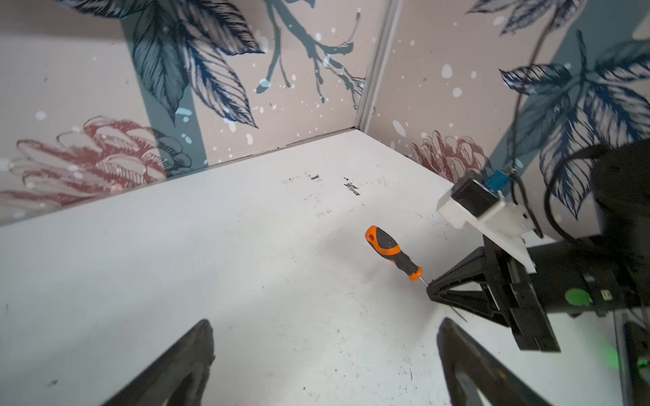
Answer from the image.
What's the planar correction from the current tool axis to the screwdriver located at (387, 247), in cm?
Right 8.0cm and down 8.6cm.
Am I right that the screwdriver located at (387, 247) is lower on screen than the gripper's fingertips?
No.
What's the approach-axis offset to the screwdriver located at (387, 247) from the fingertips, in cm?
Approximately 16.0cm.
